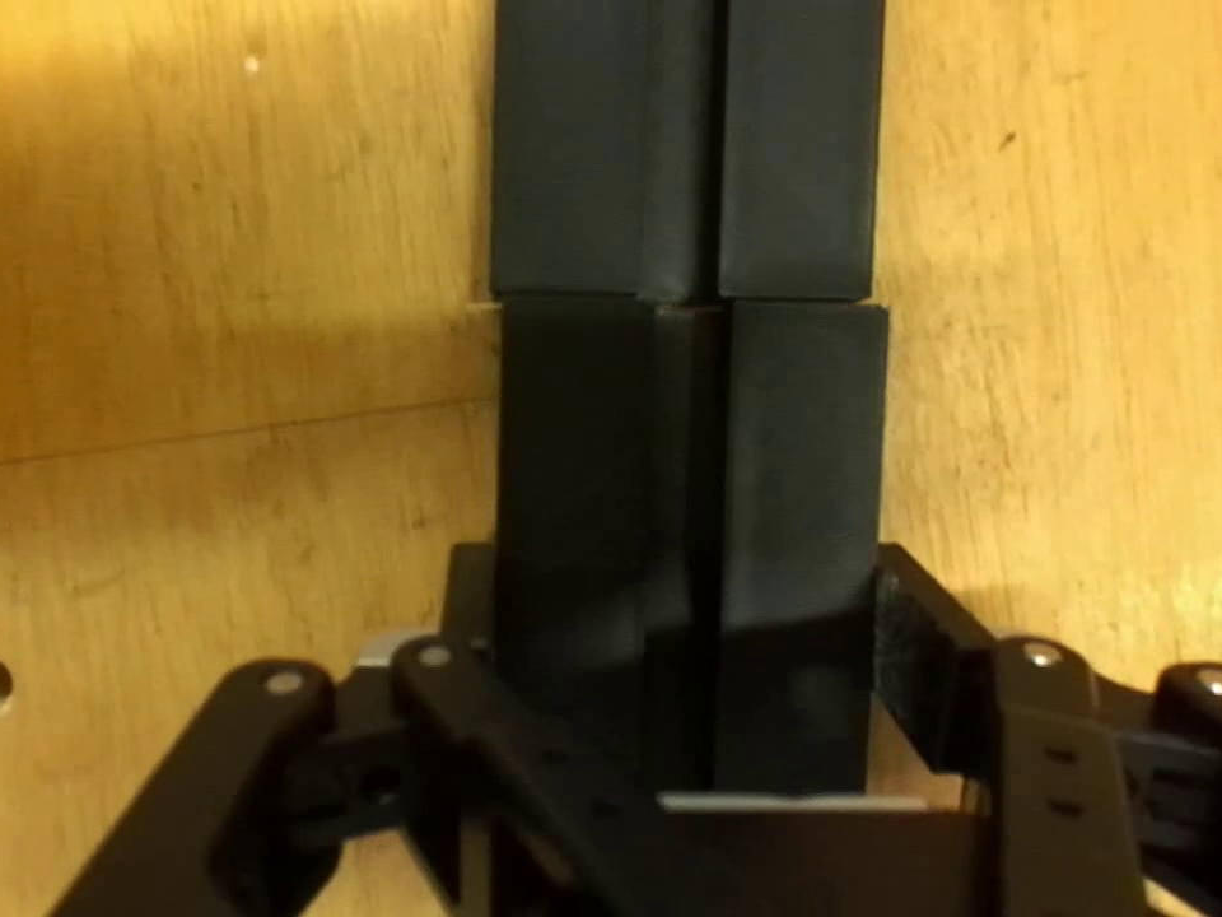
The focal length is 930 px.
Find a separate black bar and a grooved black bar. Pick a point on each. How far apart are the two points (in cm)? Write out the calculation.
Separate black bar: pixel (803, 42), depth: about 14.3 cm
Grooved black bar: pixel (606, 61), depth: about 14.3 cm
Offset in the image plane: about 3.0 cm
Depth offset = 14.3 - 14.3 = 0.0 cm
Total distance = sqrt(offset in the image plane^2 + depth offset^2) = sqrt(3.0^2 + 0.0^2) = 3.0 cm
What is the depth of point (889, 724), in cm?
17.0
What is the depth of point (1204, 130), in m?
0.17
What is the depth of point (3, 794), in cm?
17.6
